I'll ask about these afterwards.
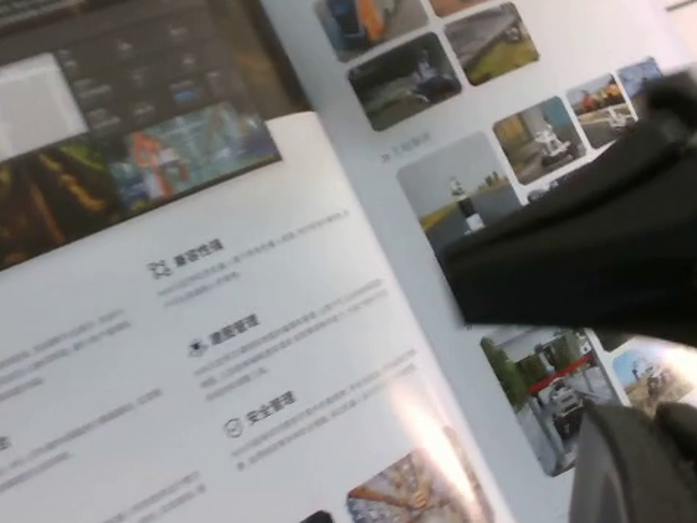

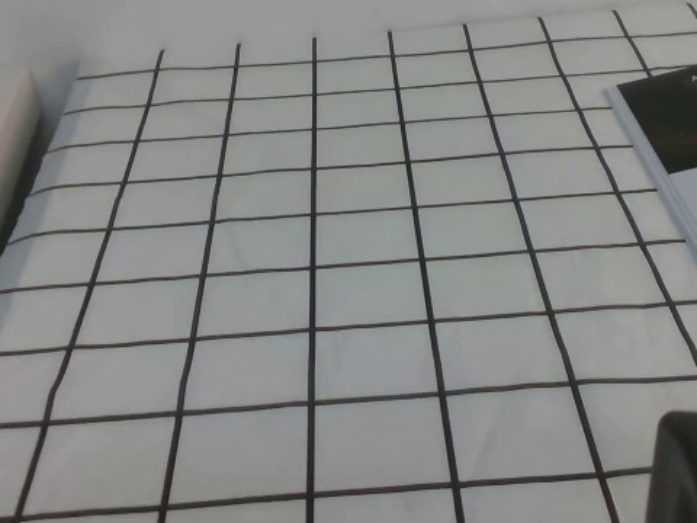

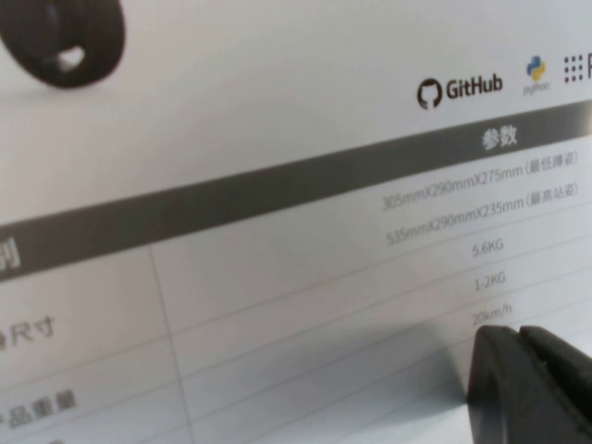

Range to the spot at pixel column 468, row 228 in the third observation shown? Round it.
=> Maybe 12 centimetres.
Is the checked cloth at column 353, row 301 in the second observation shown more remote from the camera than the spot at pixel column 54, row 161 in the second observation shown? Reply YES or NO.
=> NO
